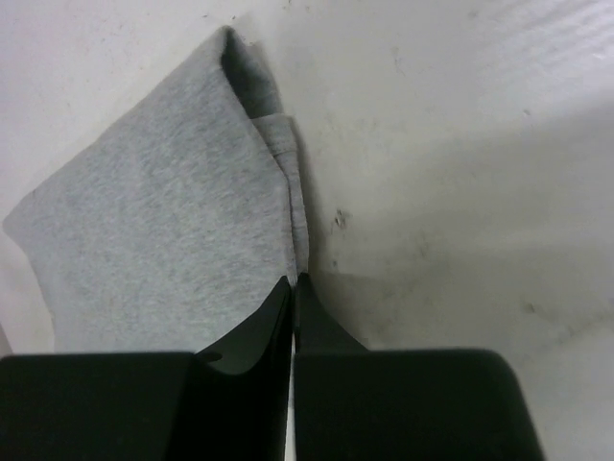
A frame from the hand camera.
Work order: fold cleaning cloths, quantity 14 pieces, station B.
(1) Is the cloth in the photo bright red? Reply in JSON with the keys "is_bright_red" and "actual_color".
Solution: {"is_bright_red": false, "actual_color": "grey"}
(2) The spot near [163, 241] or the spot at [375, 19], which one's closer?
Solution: The spot at [375, 19]
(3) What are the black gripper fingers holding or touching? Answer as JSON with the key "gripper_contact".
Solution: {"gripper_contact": "the edge of a folded piece of fabric"}
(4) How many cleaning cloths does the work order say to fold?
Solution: The work order says to fold 14 pieces.
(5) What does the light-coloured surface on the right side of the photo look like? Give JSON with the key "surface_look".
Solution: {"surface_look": "smooth and slightly shiny, with small bright reflections and a few dark specks"}
